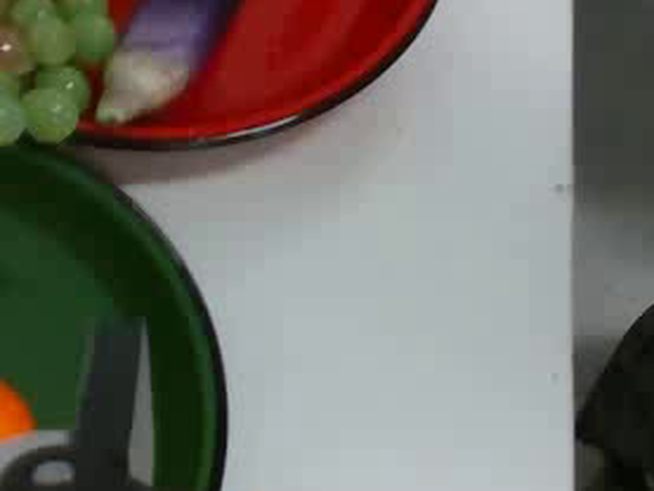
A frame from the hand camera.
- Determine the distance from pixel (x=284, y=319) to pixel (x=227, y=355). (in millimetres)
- About 25 millimetres, straight-line.
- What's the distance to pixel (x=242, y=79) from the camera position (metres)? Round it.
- I'd estimate 0.55 metres.
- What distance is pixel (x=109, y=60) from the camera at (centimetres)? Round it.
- Close to 51 centimetres.
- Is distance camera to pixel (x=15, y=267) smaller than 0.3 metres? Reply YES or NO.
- NO
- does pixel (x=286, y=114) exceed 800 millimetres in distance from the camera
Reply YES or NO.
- NO
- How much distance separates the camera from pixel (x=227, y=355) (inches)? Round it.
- It's about 20 inches away.
